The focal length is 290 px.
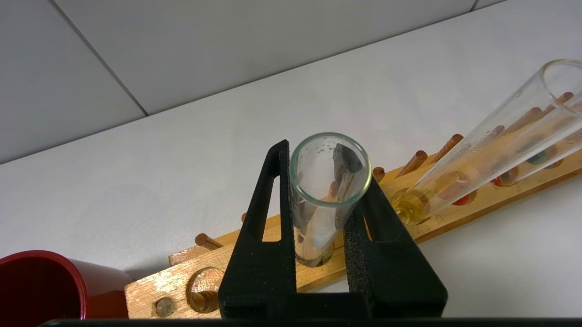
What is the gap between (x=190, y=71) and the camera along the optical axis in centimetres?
28.4

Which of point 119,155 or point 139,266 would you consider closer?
point 139,266

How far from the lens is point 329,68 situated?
0.325 m

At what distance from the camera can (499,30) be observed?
13.17 inches

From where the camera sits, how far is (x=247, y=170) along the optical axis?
0.276 m

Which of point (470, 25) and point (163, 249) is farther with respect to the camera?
point (470, 25)

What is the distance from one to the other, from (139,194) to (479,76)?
363mm

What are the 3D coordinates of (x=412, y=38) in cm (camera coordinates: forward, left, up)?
(33.7, -14.3, 14.2)

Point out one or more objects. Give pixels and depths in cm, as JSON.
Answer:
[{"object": "dark red cup", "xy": [36, 286], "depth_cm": 18.6}]

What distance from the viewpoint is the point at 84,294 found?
14.8 cm

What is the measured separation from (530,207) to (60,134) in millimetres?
443

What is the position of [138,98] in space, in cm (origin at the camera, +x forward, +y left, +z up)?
(29.1, 14.9, 6.3)

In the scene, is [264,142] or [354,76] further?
[354,76]

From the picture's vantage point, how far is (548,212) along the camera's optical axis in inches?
9.45

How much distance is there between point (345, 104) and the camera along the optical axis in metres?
0.302

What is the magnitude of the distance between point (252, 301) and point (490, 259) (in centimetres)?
23.6

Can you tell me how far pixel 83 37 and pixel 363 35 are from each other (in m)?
0.264

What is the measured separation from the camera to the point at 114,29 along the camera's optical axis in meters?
0.227
